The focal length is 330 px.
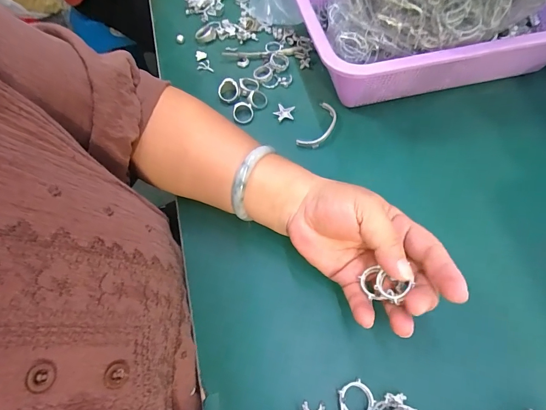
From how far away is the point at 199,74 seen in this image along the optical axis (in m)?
0.43

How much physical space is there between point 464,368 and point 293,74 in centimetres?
34.6

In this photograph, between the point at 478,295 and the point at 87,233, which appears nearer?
the point at 87,233

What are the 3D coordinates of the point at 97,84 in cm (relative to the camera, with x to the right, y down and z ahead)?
(-13.0, -8.9, 24.6)

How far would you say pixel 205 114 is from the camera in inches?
11.96

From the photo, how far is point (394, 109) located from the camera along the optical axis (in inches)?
15.00

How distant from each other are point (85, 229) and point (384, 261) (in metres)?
0.18

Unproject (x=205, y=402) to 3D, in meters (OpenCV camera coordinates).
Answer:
(-0.052, 0.151, 0.256)

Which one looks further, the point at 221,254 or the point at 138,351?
the point at 221,254

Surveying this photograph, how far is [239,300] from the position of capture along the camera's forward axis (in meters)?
0.30

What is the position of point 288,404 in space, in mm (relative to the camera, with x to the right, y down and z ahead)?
(11, 151, 253)

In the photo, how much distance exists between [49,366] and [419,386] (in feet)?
0.80

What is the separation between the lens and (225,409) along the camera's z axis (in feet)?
0.83

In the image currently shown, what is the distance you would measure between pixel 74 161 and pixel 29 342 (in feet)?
0.35

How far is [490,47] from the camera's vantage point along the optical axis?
31.1 centimetres

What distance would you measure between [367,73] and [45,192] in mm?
266

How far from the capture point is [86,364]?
17.7 cm

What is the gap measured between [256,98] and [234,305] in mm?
235

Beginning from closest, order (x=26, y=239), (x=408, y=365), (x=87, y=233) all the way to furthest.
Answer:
1. (x=26, y=239)
2. (x=87, y=233)
3. (x=408, y=365)

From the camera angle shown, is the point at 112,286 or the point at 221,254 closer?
the point at 112,286

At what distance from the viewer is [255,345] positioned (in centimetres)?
27.9

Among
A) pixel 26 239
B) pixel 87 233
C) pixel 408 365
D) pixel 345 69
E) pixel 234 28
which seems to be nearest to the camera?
pixel 26 239

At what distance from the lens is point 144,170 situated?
308 millimetres
